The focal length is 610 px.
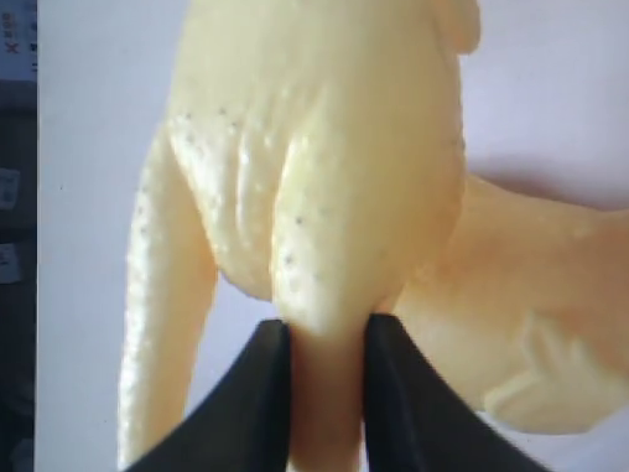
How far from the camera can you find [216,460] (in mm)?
73

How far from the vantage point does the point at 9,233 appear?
74.29 inches

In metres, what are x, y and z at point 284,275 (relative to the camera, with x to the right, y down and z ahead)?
(-0.006, 0.008, 0.120)

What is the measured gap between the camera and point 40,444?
0.79m

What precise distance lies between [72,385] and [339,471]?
0.65 meters

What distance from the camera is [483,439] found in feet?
0.25

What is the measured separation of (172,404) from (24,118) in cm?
178.3

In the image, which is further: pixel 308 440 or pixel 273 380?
pixel 308 440

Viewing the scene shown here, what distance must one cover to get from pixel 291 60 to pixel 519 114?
163mm

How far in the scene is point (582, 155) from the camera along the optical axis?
0.24m

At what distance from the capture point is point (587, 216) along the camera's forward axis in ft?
0.67

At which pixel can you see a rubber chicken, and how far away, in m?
(317, 139), 0.119 m

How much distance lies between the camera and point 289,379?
0.10m

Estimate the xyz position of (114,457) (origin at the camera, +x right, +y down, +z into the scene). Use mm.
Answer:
(-191, 211, 606)

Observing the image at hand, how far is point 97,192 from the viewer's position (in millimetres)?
636

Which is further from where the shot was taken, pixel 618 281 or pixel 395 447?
pixel 618 281

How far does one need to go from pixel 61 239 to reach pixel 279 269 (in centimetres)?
66.7

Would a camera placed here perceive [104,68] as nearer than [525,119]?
No
